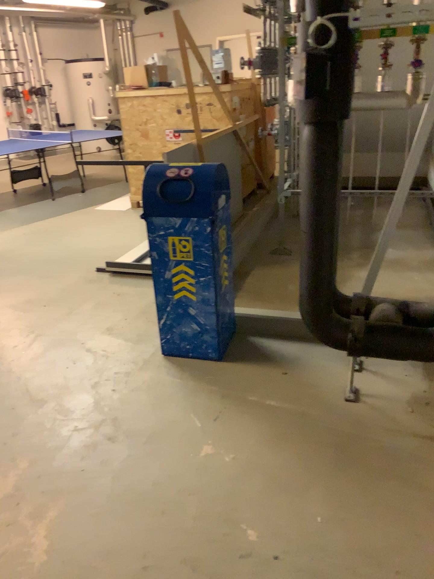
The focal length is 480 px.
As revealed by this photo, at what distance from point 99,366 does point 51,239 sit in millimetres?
2624

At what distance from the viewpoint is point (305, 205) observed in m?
1.99

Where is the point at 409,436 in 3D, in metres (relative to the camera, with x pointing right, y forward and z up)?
(0.84, 2.08, -0.67)

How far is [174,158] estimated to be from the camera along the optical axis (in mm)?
4074

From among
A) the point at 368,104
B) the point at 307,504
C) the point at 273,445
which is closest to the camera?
the point at 307,504

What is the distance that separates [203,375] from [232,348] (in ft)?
1.02

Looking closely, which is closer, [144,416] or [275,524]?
[275,524]

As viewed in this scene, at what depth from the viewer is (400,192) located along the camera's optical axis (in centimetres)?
273

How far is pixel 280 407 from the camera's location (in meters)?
2.32

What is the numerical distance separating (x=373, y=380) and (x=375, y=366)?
5.4 inches

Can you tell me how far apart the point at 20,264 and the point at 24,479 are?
9.05 ft

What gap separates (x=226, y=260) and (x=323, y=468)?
126 centimetres

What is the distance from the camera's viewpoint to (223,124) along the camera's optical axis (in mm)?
4809

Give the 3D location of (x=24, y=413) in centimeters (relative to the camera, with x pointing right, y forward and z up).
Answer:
(-95, 237, -65)

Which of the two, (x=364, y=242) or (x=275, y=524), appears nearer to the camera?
(x=275, y=524)

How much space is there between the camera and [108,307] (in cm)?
345

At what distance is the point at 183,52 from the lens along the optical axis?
389 cm

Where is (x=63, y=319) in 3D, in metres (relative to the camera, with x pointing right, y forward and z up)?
(-1.06, 3.32, -0.25)

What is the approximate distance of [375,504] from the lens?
5.78 ft

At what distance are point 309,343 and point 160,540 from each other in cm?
147

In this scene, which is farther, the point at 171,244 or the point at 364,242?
the point at 364,242

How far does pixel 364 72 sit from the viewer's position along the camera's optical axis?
14.6 ft

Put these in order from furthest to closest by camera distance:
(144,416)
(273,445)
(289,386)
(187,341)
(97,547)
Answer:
(187,341)
(289,386)
(144,416)
(273,445)
(97,547)
